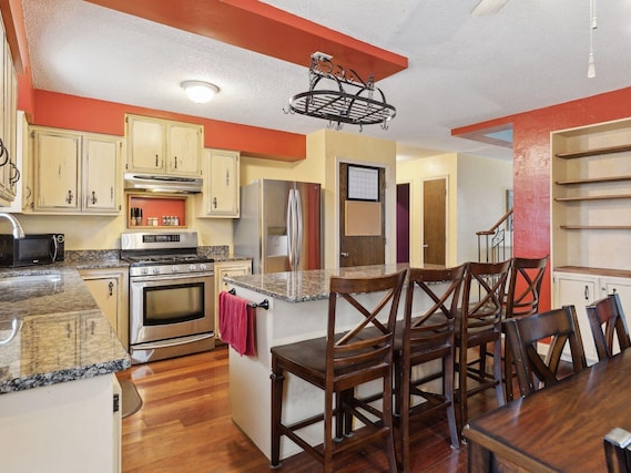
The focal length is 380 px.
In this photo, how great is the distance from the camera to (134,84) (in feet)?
10.8

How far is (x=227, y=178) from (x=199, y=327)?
1685mm

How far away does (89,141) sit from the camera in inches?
145

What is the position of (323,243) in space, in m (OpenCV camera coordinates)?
(0.10, 0.08, 4.69)

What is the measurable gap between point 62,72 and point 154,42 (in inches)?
41.3

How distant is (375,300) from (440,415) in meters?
0.91

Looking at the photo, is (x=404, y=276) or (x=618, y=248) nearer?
(x=404, y=276)

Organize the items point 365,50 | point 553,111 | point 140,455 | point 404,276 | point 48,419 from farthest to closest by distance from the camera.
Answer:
point 553,111 → point 365,50 → point 140,455 → point 404,276 → point 48,419

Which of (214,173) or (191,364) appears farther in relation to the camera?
(214,173)

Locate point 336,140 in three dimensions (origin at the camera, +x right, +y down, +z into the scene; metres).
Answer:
(0.27, -1.22, 4.82)

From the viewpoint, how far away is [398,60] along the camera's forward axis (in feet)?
8.77

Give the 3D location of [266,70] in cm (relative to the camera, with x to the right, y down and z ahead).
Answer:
(-38, -131, 300)

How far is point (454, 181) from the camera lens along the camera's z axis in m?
6.21

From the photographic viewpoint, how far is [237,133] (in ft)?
14.8

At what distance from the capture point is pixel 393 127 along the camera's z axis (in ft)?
15.3

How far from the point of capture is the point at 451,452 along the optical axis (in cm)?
210

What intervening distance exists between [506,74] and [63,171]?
3.96 meters

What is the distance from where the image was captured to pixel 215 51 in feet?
8.81

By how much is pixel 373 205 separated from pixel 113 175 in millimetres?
3121

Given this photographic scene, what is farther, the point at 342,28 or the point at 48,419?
the point at 342,28

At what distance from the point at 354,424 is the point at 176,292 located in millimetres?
2266

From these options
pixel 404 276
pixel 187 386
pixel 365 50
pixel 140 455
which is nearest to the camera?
pixel 404 276

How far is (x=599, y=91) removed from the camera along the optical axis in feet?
11.0
